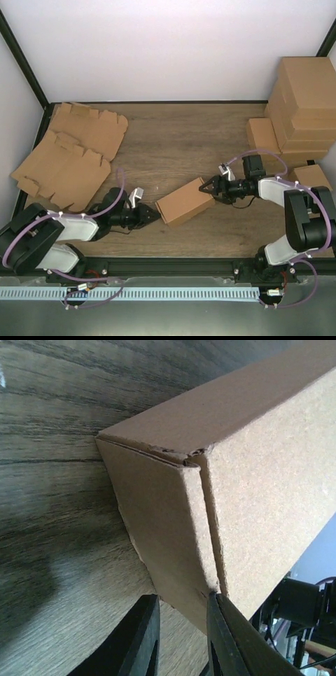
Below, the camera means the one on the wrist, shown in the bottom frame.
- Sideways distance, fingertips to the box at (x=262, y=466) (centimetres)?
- Right 2.5 cm.
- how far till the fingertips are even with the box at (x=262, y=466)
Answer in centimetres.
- 1.4 cm.
